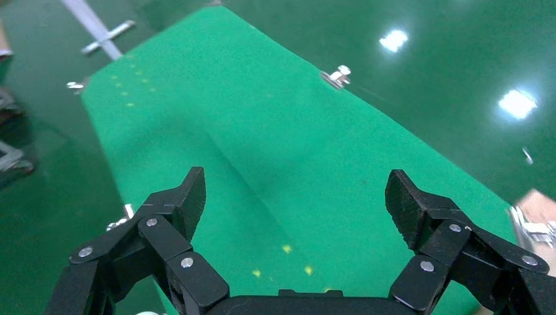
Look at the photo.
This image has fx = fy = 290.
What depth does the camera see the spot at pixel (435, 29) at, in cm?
69.4 centimetres

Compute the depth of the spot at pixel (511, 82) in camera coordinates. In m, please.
0.580 metres

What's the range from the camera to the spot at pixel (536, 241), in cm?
44.8 centimetres

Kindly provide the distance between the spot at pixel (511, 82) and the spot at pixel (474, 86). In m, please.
0.064 metres

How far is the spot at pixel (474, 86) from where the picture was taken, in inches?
23.8 inches

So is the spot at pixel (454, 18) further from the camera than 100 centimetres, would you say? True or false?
False

